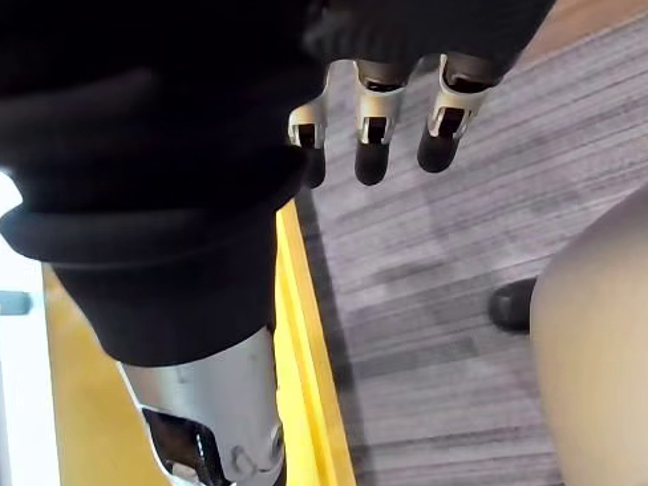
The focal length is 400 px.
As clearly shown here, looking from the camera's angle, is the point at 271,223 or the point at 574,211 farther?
the point at 574,211

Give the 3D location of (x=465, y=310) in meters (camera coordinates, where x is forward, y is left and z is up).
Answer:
(0.591, -0.208, -0.099)

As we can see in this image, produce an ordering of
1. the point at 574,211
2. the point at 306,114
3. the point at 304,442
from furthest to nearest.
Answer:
the point at 574,211, the point at 304,442, the point at 306,114

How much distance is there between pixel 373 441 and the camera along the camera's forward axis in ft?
2.014

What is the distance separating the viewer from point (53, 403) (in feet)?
2.056

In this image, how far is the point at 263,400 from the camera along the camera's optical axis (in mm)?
68

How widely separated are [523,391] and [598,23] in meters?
0.507

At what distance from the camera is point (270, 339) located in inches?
2.70

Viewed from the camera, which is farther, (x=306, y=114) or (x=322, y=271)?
(x=322, y=271)

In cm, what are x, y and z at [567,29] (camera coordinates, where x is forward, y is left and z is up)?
(57.4, -33.0, 28.8)

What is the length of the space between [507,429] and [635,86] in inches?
19.08

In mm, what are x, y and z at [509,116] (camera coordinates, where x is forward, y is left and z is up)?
(609, -270, 184)

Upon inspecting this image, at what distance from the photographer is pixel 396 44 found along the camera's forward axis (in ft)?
0.241

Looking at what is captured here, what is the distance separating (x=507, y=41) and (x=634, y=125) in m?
0.603

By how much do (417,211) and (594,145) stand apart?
9.58 inches

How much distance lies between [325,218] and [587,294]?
0.615 meters

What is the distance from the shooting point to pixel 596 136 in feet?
1.830

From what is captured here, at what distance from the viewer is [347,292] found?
0.671 meters

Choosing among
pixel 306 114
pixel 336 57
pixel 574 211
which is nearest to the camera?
pixel 336 57

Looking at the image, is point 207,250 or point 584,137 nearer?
point 207,250

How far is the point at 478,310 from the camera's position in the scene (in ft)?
1.915

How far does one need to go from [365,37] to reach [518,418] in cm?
60.4

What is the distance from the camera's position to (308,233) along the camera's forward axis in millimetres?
718
